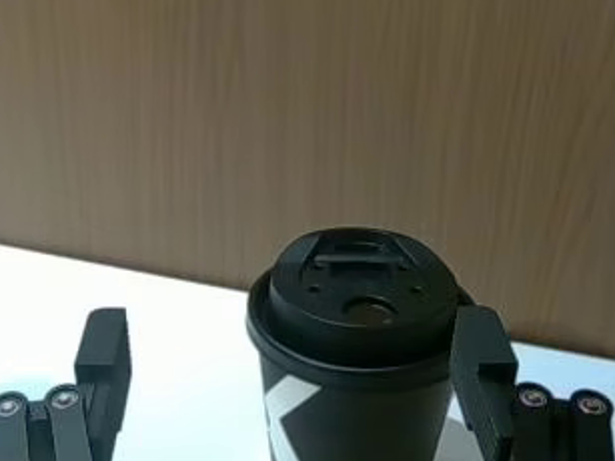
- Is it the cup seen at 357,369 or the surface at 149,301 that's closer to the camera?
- The cup seen at 357,369.
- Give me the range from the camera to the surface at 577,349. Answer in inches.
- 18.4 in.
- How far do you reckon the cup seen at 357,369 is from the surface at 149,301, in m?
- 0.237 m.
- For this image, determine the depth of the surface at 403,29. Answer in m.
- 0.407 m.
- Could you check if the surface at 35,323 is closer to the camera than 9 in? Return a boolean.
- False
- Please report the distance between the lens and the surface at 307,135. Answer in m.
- 0.447 m.
